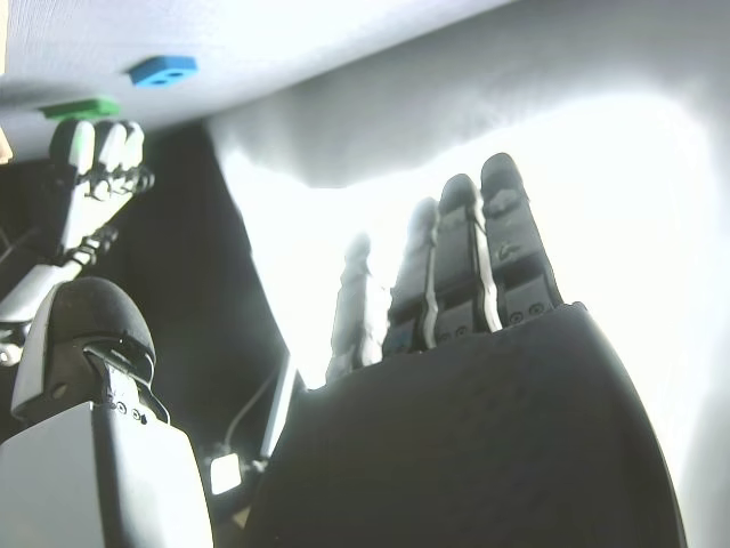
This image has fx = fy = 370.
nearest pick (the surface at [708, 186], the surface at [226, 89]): The surface at [708, 186]
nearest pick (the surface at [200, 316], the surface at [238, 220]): The surface at [238, 220]
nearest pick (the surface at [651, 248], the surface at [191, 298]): The surface at [651, 248]
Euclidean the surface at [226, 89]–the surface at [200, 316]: 463 millimetres
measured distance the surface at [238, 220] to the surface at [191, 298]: 224 millimetres
